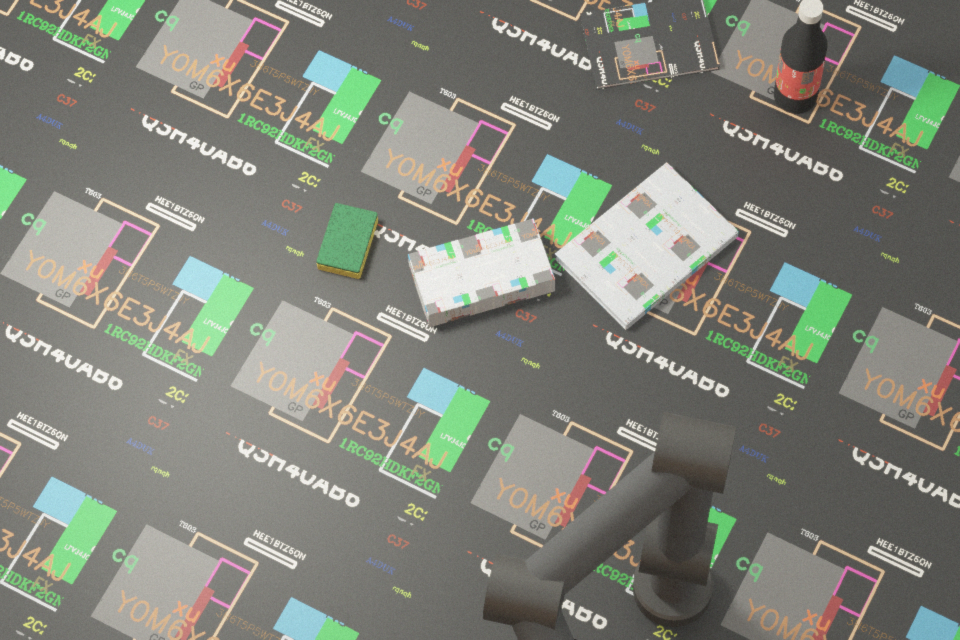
Operator: Give the depth of the sponge near (x=347, y=240) relative to the camera. Round it.
Robot: 3.6 meters.
Operator: Can you tell how far pixel (x=522, y=624) is from the camera? Round it.
Robot: 3.1 meters.
Operator: I'm checking: the box near (x=481, y=272) further than 5.9 meters from the camera? Write 1 for yes and 0 for no.
Robot: 0
Operator: Say how far the book near (x=646, y=245) is from pixel (x=602, y=586). Round it.
Robot: Straight line: 0.5 meters.
Operator: Is it more than 2 meters from the camera to pixel (x=790, y=364)? Write 1 for yes and 0 for no.
Robot: 1
